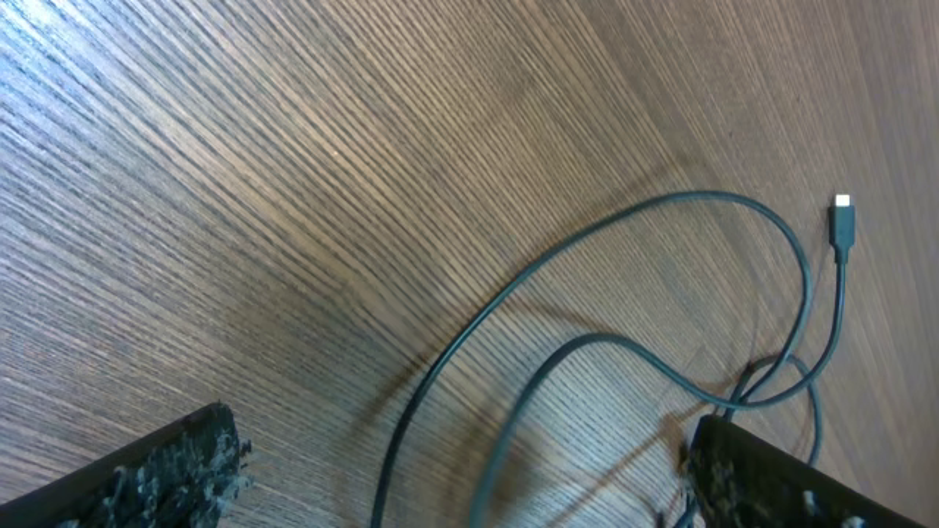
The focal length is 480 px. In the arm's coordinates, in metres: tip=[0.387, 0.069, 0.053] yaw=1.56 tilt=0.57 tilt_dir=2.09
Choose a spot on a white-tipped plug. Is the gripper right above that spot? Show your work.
White-tipped plug: at (842, 222)
Going straight down, the gripper lands at: (367, 336)
Error right in the picture ≈ 0.289 m
Error up in the picture ≈ 0.027 m
Picture right, in the arm's axes = (cos(yaw), sin(yaw)) = (cos(1.56), sin(1.56)) = (0.011, 1.000)
Picture up, in the arm's axes = (-sin(yaw), cos(yaw)) = (-1.000, 0.011)
Move = error right × picture right + error up × picture up = 0.289 × (0.011, 1.000) + 0.027 × (-1.000, 0.011) = (-0.024, 0.289) m
Goal = tip + move = (0.387, 0.069) + (-0.024, 0.289) = (0.363, 0.358) m
Length of the move = √((-0.024)² + 0.289²) = 0.290 m
Lined up (within 0.02 m)? 0.290 ≥ 0.02, so no
